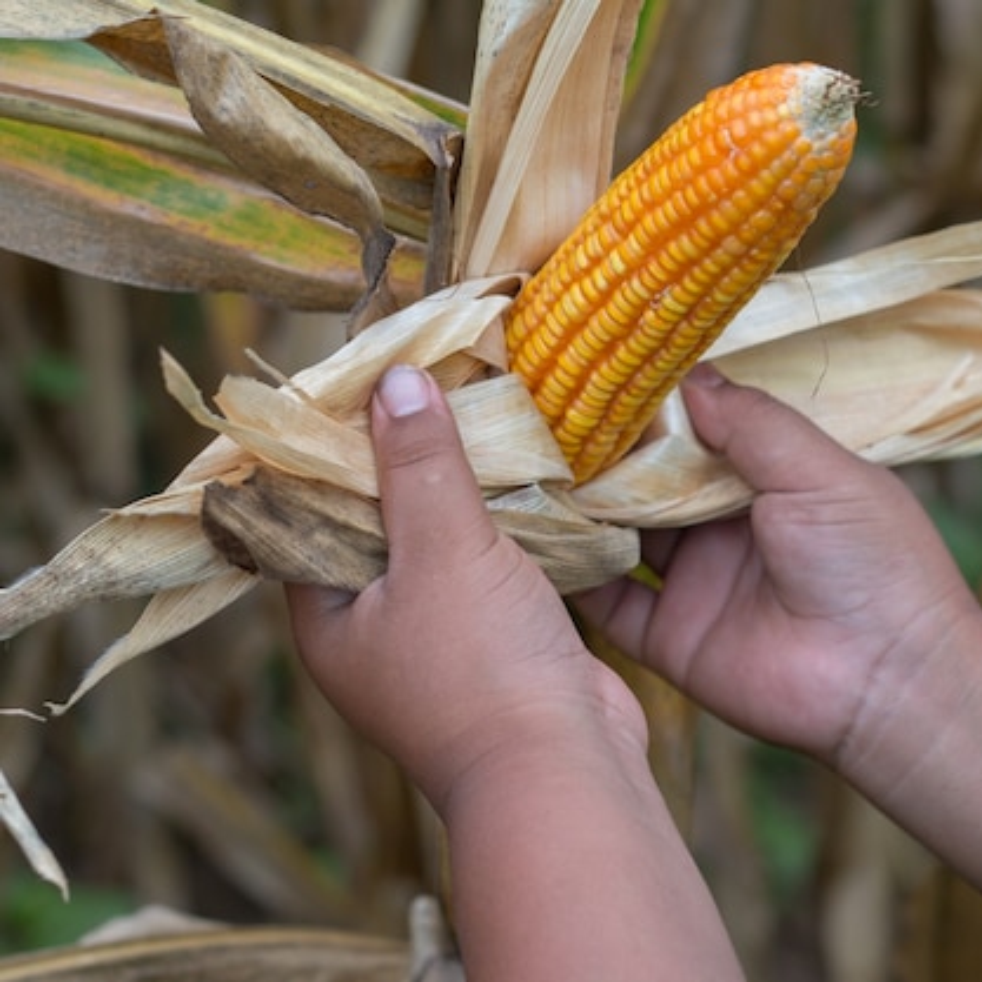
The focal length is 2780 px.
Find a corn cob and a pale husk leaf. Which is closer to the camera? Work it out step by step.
Corn cob: pixel (677, 253), depth ~ 66.9 cm
Pale husk leaf: pixel (907, 387), depth ~ 78.7 cm
Depths: 66.9 < 78.7
Answer: corn cob
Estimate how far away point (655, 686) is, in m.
0.80
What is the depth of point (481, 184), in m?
0.72
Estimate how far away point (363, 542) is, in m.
0.69
